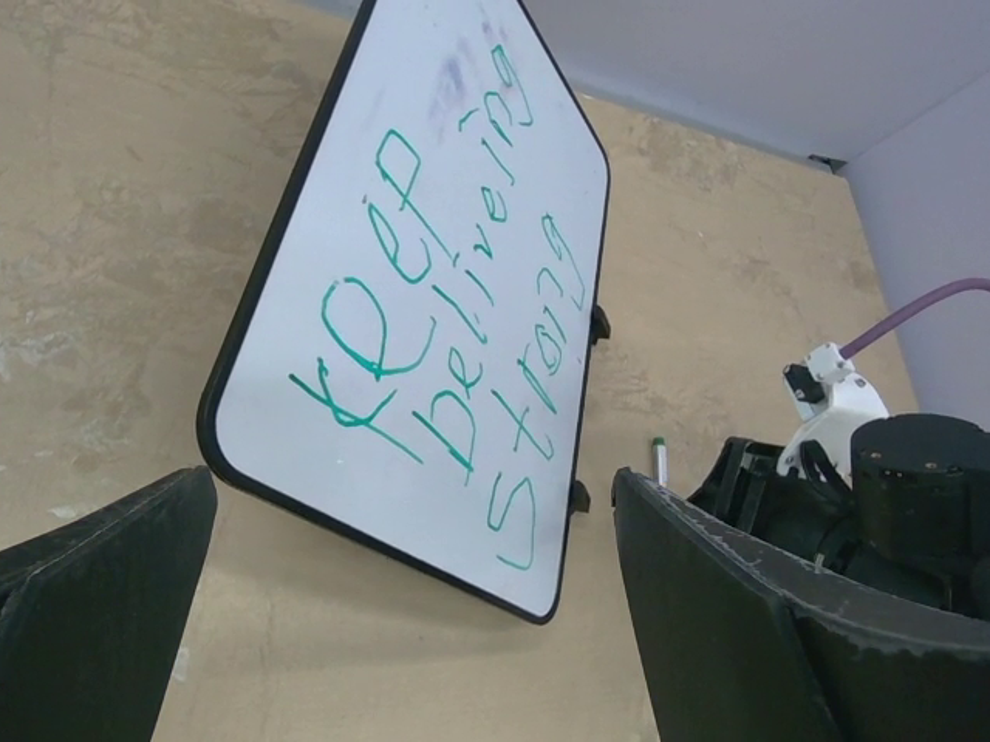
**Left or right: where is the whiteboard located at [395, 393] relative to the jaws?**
Left

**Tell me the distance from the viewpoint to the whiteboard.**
33.1 cm

